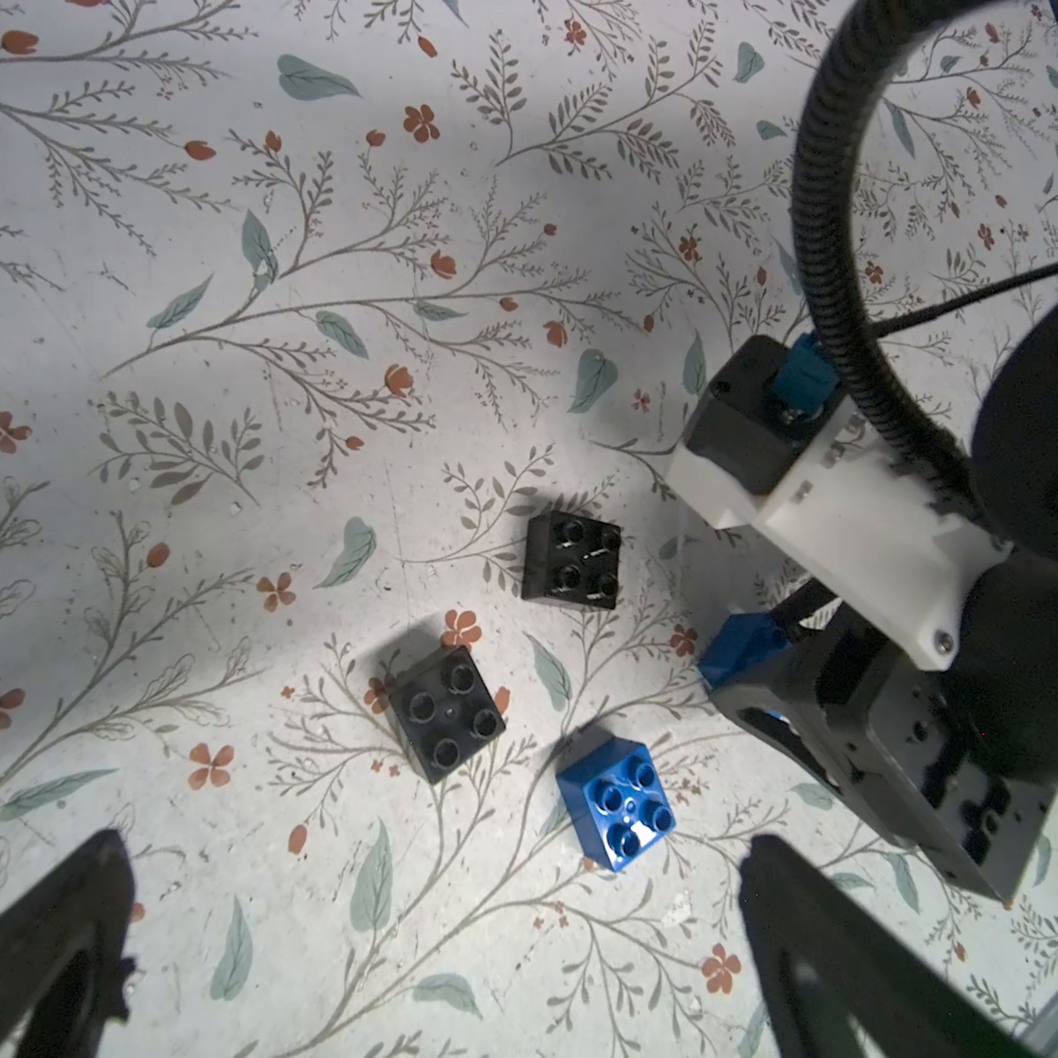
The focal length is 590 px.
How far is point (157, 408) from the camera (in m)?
0.197
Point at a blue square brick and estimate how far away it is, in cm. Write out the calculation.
Position in the image: (608, 787)
Edge pixels: (572, 821), (661, 786)
Apparent size = sqrt((661 - 572)^2 + (821 - 786)^2) = 96 px
Real size: about 3.4 cm
Depth = focal length * real size / apparent size = 590 * 3.4 / 96 = 20.9 cm
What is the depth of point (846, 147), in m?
0.097
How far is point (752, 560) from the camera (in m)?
0.279
